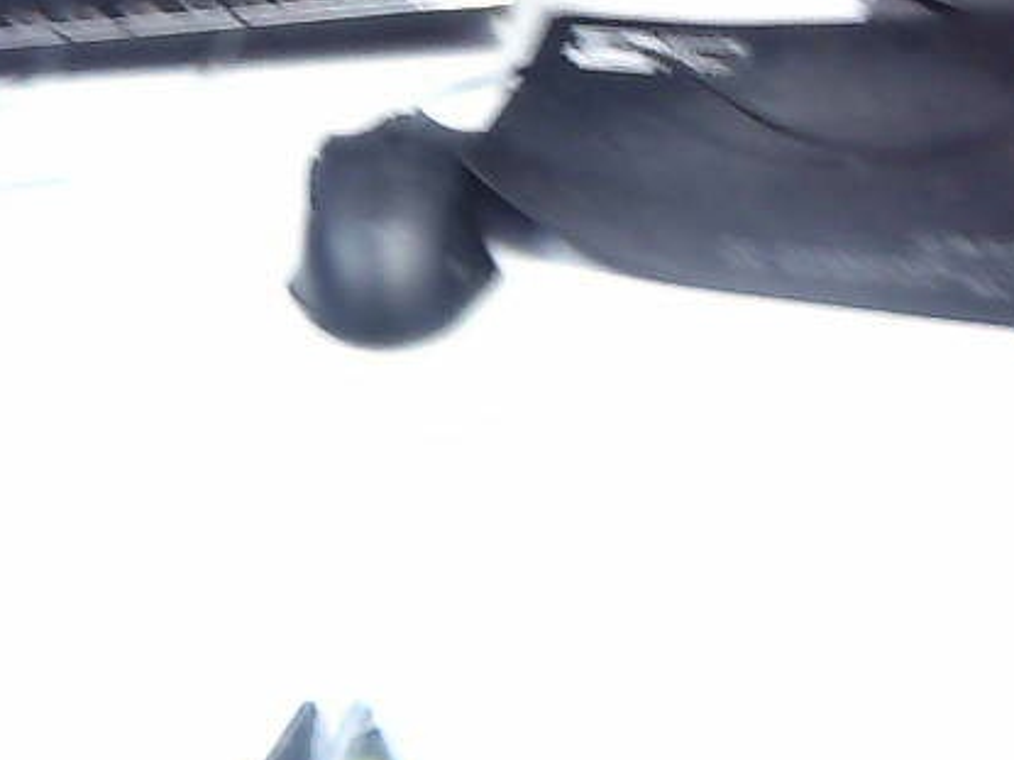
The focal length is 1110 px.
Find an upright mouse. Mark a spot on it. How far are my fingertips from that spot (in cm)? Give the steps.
Where the fingertips would meet: pixel (332, 717), depth ~ 9.6 cm
Upright mouse: pixel (392, 226), depth ~ 33.6 cm
Ahead = object depth - fingertip depth = 33.6 - 9.6 = 24.0 cm
Right of the fingertips ~ -0.5 cm
Down from the fingertips ~ -5.5 cm
Straight-line distance = sqrt(ahead**2 + right**2 + down**2) = sqrt(24.0**2 + (-0.5)**2 + (-5.5)**2) = 24.6 cm
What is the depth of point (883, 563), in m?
0.263
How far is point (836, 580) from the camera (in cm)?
25.9
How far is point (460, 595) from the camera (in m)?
0.259
